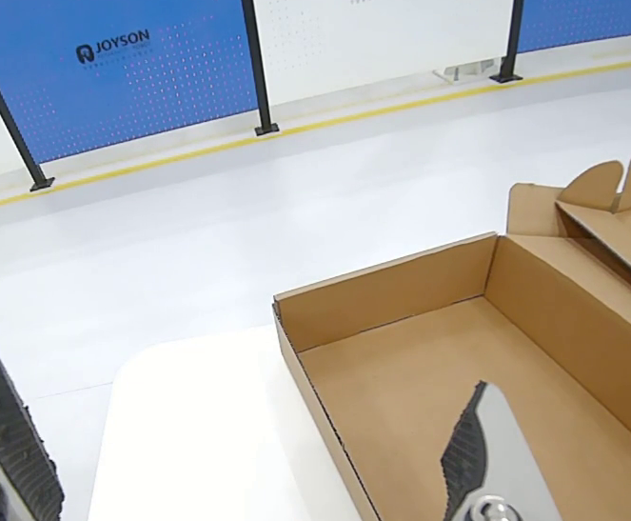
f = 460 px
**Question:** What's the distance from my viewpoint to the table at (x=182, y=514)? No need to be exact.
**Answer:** about 1 foot

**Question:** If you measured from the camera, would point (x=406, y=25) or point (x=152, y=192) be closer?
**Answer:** point (x=152, y=192)

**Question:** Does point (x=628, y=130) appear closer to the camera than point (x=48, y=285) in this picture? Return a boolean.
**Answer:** false

